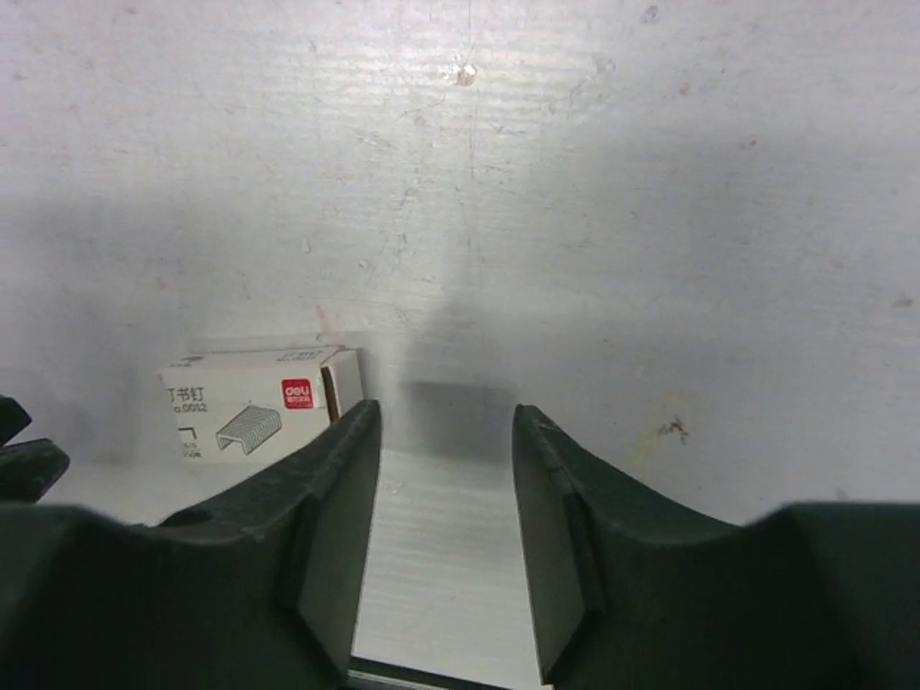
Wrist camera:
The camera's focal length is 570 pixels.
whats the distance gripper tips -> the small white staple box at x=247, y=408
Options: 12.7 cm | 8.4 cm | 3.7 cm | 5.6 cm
5.6 cm

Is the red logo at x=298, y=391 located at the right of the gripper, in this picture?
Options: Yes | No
No

